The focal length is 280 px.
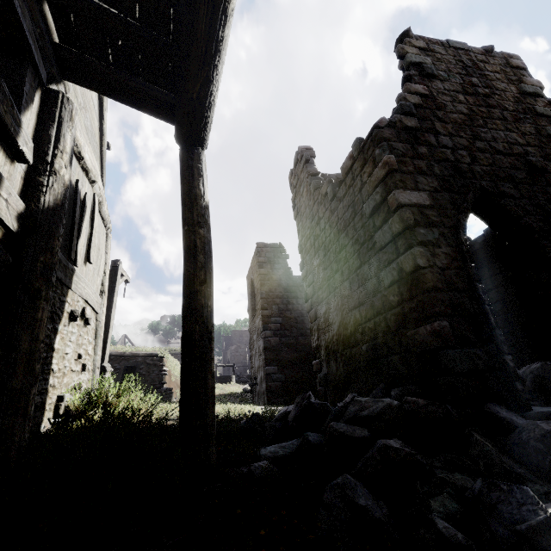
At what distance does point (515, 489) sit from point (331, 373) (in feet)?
20.1

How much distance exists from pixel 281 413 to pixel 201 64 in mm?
5943

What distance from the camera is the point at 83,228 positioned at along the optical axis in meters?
5.81

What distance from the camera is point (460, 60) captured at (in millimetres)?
7793

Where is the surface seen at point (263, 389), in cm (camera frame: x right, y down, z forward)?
(-68, 665, 1606)

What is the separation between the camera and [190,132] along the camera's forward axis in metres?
4.24

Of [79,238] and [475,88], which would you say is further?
[475,88]

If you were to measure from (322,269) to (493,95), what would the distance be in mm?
6502

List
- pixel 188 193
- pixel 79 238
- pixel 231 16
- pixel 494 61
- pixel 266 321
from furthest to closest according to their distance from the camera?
1. pixel 266 321
2. pixel 494 61
3. pixel 79 238
4. pixel 188 193
5. pixel 231 16

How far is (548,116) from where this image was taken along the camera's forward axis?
745 cm

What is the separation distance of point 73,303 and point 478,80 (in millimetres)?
11409

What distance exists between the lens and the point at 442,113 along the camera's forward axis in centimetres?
655

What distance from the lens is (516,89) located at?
7742 mm

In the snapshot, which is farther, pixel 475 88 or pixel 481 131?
pixel 475 88

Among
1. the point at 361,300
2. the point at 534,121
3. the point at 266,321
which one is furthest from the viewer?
the point at 266,321

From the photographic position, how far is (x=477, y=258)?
8969mm

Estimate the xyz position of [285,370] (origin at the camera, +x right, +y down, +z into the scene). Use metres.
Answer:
(0.58, 5.55, 16.08)

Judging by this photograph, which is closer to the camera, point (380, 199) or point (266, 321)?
point (380, 199)

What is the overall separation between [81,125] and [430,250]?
7.10 meters

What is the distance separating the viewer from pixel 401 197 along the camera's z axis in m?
5.11

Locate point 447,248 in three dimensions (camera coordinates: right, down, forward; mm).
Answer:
(3030, -478, 4859)

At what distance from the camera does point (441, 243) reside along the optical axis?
16.0 ft

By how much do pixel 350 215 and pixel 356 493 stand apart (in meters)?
5.88
